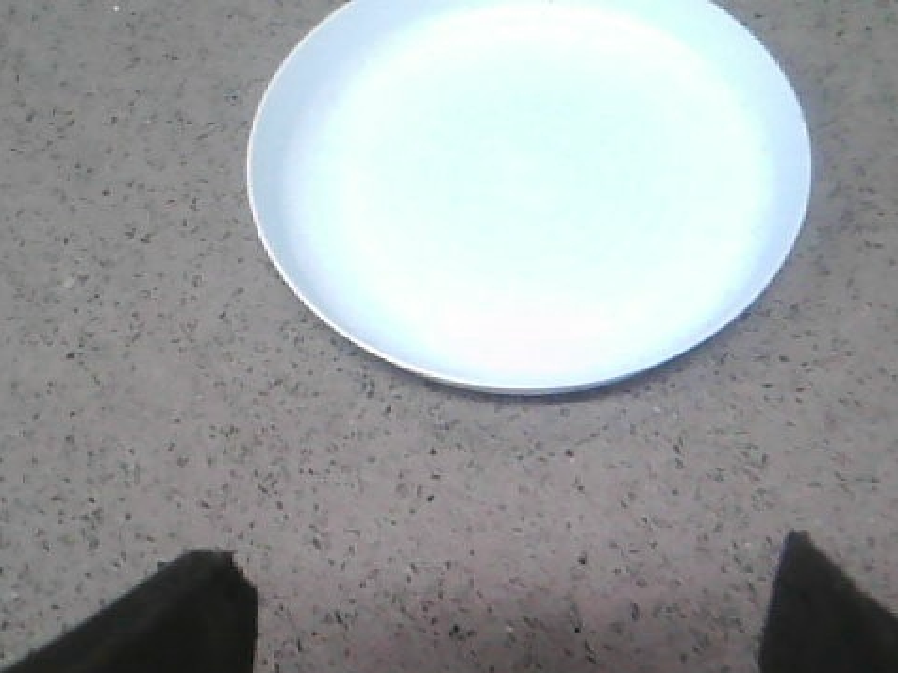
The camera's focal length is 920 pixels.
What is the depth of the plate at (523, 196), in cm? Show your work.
Actual size: about 17.8 cm
Opposite edges: (249, 196), (806, 196)
Size in the image = 806 - 249 = 557 px
Depth = focal length * actual size / size in the image = 920 * 17.8 / 557 = 29.4 cm
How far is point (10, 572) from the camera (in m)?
0.263
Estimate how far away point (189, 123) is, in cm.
34.1
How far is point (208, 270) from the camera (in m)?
0.311
